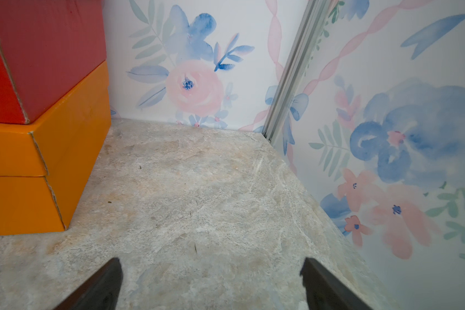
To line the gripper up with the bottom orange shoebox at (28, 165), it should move 15.4 centimetres to the left and 1.8 centimetres up.
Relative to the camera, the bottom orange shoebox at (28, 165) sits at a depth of 15.1 centimetres.
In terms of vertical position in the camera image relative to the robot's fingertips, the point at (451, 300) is further down.
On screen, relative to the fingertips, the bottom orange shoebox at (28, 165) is higher.
